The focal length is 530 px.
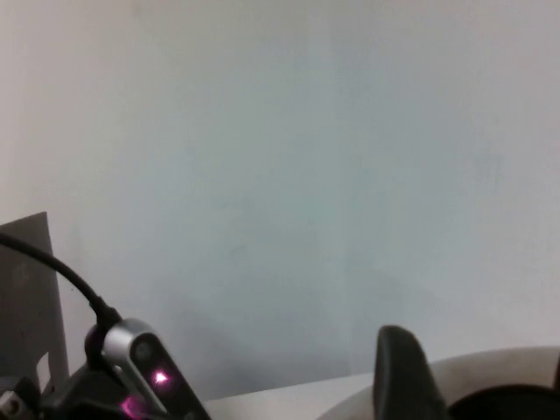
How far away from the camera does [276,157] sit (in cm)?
77.5

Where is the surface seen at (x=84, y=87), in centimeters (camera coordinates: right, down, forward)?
(-28.2, -19.6, 77.9)

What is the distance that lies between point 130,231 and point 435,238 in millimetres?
446

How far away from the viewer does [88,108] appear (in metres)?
0.783

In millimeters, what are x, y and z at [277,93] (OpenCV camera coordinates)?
(-1, -184, 759)

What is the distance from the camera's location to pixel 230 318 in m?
0.841

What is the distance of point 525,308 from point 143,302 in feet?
1.807

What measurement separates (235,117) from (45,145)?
0.934 ft

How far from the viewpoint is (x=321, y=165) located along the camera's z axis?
762 millimetres

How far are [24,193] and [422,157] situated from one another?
0.582 meters

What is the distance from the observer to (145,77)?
2.567 ft

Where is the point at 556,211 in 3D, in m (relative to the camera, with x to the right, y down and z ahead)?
(0.336, -0.012, 0.649)

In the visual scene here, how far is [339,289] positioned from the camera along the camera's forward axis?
790 mm

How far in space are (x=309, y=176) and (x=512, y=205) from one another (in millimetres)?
271

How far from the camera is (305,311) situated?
81.6 cm

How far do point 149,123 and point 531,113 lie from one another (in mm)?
515

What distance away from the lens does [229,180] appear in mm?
790

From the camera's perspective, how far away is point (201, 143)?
2.580 feet
